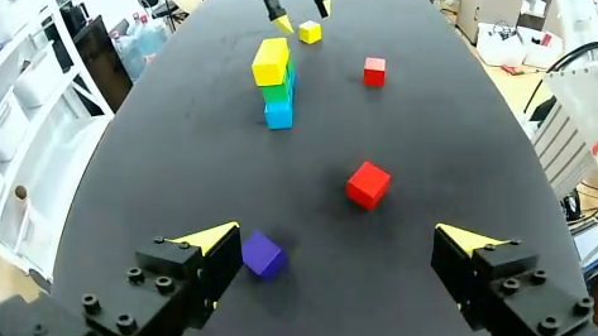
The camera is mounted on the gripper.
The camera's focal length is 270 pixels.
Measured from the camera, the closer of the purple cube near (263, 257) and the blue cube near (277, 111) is the purple cube.
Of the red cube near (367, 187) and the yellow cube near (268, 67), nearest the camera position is the red cube.
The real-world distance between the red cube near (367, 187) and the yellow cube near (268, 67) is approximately 16.7 centimetres.
